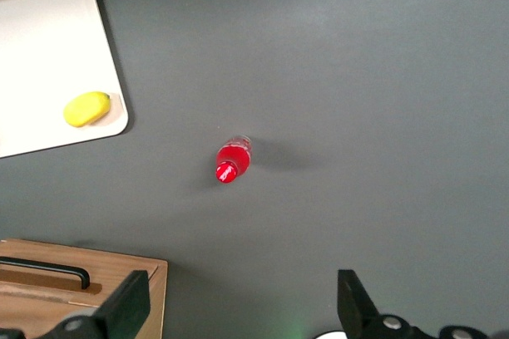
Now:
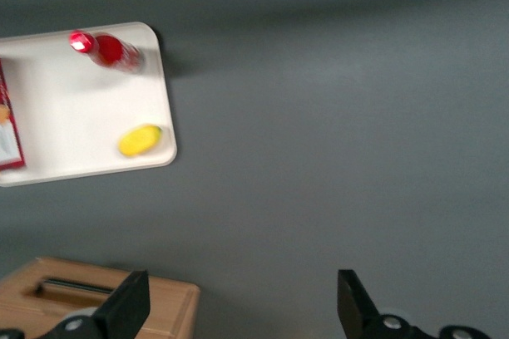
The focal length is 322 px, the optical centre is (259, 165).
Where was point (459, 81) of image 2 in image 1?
[440, 17]
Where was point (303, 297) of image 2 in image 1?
[279, 268]
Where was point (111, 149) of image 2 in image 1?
[58, 119]
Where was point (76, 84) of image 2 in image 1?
[14, 52]
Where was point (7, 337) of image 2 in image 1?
on the gripper
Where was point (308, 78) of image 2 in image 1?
[264, 26]
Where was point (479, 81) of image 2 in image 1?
[465, 15]
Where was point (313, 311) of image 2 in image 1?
[291, 284]
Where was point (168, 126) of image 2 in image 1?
[116, 91]
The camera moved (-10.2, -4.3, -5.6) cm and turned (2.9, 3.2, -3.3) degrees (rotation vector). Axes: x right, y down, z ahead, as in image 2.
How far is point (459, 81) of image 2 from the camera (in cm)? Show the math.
In image 1: (440, 17)
Lens distortion: small
With the camera's turn undone = (440, 17) rotated by (-2.9, -3.2, 3.3) degrees = (421, 50)
Parallax in x = 421 − 459 = -38 px
Pixels from centre = 421 − 259 = 162 px
Depth = (focal length × move right − pixels from centre × move ahead) / parallax = (322 × (-10.2) − 162 × (-5.6)) / (-38) = (-3284.4 − (-907.2)) / (-38) = -2377.2 / (-38) = 62.6 cm
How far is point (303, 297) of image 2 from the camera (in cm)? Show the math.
In image 1: (279, 268)
Lens distortion: small
With the camera's turn undone = (279, 268) rotated by (-2.9, -3.2, 3.3) degrees = (255, 287)
Parallax in x = 255 − 303 = -48 px
Pixels from centre = 255 − 259 = -4 px
Depth = (focal length × move right − pixels from centre × move ahead) / parallax = (322 × (-10.2) − (-4) × (-5.6)) / (-48) = (-3284.4 − 22.4) / (-48) = -3306.8 / (-48) = 68.9 cm
